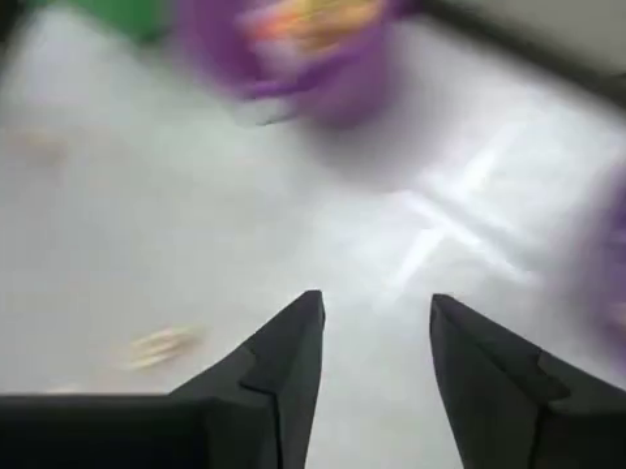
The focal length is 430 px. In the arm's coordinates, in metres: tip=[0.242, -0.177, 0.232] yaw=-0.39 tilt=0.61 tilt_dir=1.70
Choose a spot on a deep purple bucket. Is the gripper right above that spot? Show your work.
Deep purple bucket: at (337, 93)
Spot straight below the gripper: (453, 305)
Error right in the picture: about -0.072 m
Error up in the picture: about 0.155 m
Picture right, in the arm's axes = (cos(yaw), sin(yaw)) = (cos(-0.39), sin(-0.39)) = (0.925, -0.380)
Picture up, in the arm's axes = (-sin(yaw), cos(yaw)) = (0.380, 0.925)
Move = error right * picture right + error up * picture up = -0.072 * (0.925, -0.380) + 0.155 * (0.380, 0.925) = (-0.008, 0.171) m
New position = tip + move = (0.242, -0.177) + (-0.008, 0.171) = (0.234, -0.006) m
Distance to move = sqrt((-0.008)^2 + 0.171^2) = 0.171 m
Lined up (within 0.02 m)? 0.171 >= 0.02, so no
